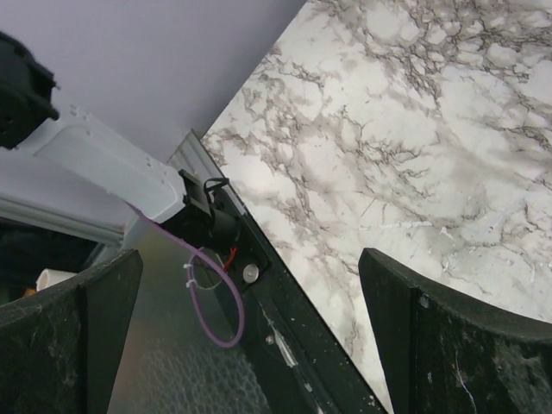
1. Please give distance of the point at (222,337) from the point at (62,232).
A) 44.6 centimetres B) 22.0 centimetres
A
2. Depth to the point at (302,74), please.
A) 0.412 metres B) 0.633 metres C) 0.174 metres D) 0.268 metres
B
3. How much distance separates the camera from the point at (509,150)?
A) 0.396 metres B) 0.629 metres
A
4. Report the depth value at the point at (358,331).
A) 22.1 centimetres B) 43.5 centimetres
B
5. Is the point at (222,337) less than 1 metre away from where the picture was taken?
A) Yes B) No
A
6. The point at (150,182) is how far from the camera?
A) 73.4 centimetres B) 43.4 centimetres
B
